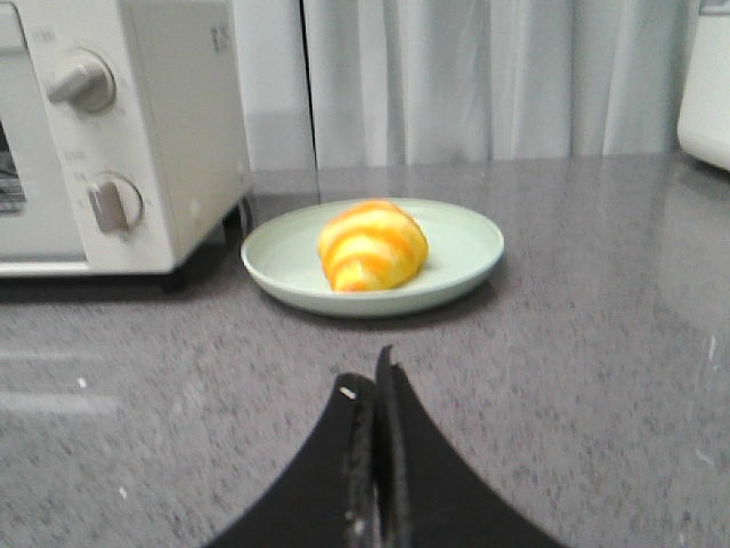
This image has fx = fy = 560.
[request] What's the z-distance of the surface at (590,438) from the camera?
[reply] Looks like 25.7 cm.
[request] What's the z-distance of the surface at (80,160) from the camera?
[reply] Looks like 36.5 cm.
[request] What's the z-distance of the surface at (116,373) from the camera?
[reply] Looks like 32.9 cm.
[request] What's the z-distance of the surface at (169,399) from the camera?
[reply] Looks like 30.3 cm.
[request] What's the z-distance of the surface at (593,243) from the camera?
[reply] Looks like 46.9 cm.
[request] What's the z-distance of the surface at (484,456) from the camera?
[reply] Looks like 25.1 cm.
